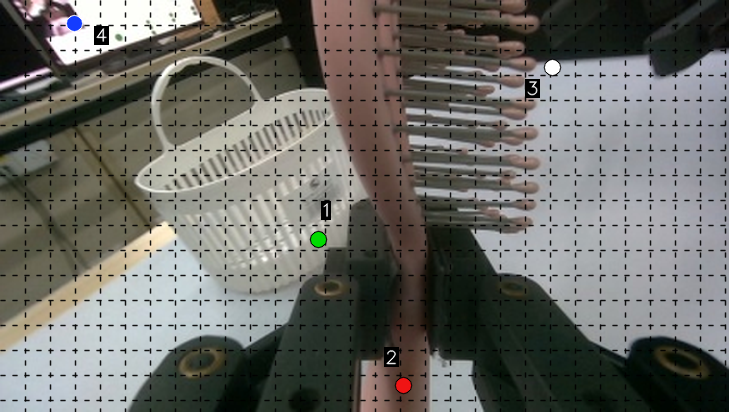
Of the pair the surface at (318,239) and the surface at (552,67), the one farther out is the surface at (552,67).
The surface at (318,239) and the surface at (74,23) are 164.7 cm apart.
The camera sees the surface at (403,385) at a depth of 8.7 cm.
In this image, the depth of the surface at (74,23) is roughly 135.2 cm.
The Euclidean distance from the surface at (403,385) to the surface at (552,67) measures 50.7 cm.
